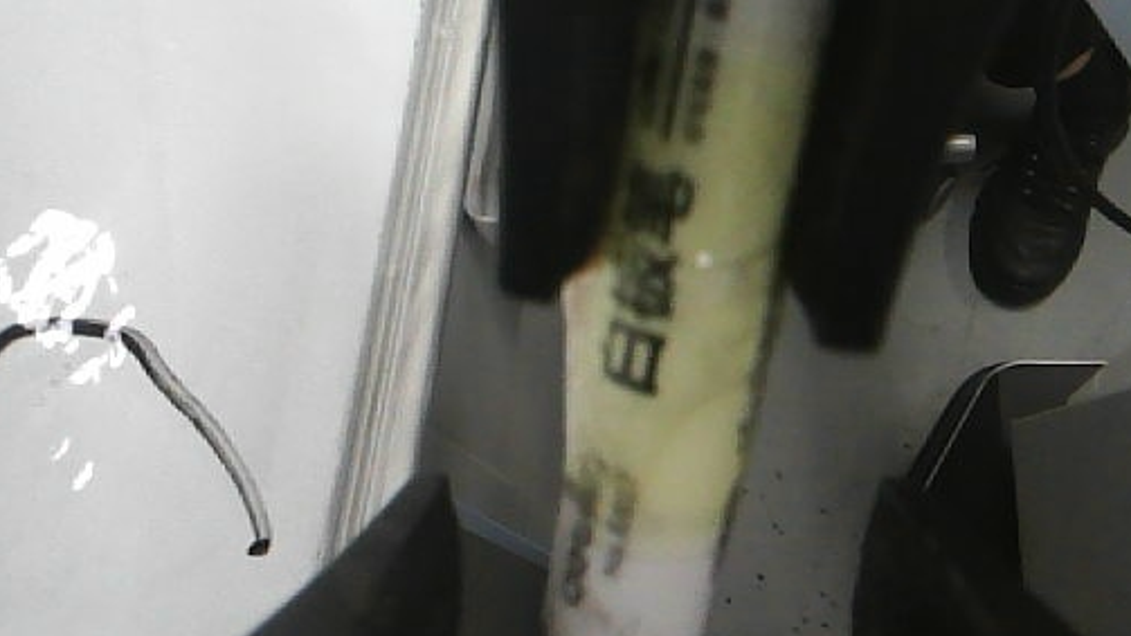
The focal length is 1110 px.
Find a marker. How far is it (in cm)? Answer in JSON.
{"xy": [671, 306], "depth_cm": 8.4}
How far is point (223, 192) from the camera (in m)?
0.260
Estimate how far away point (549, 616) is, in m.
0.103
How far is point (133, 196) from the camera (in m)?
0.246
